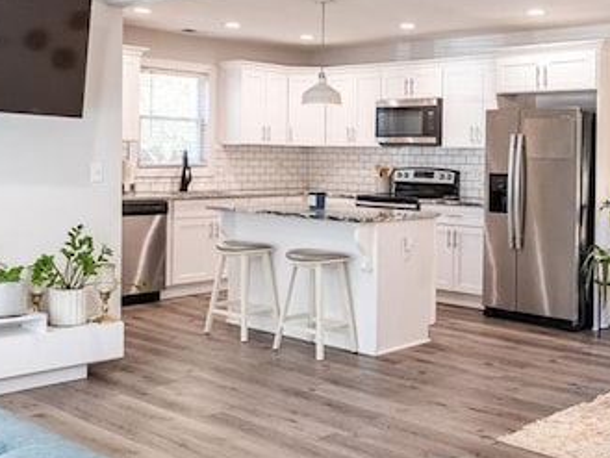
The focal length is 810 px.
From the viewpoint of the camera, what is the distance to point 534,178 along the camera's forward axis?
21.0 feet

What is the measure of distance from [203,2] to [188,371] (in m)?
2.89

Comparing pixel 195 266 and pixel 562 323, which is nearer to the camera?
pixel 562 323

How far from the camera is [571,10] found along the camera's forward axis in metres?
6.06

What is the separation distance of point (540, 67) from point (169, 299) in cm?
388

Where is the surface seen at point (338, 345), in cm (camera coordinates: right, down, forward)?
(24, 81, 572)

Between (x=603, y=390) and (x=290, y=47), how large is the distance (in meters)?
5.60

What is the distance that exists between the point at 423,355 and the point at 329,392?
106cm

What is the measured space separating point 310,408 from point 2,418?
6.55 feet

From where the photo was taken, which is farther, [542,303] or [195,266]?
[195,266]

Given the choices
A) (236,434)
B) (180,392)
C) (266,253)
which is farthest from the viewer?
(266,253)

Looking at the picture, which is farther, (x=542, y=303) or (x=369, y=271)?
(x=542, y=303)

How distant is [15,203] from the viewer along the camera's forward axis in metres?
4.88

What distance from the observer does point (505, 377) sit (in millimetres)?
4949

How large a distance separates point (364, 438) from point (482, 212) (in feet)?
11.5

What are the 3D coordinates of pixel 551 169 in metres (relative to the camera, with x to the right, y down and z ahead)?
(1.97, -0.47, 6.32)

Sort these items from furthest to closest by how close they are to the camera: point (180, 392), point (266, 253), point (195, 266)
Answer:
point (195, 266) → point (266, 253) → point (180, 392)

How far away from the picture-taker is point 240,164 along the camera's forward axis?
8645 millimetres

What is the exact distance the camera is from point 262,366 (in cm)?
526

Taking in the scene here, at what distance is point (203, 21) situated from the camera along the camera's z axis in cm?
723

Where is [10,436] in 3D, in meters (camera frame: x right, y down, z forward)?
(-0.84, 0.59, 2.49)

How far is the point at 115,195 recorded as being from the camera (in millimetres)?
5358

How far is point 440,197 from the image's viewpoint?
7.78 metres
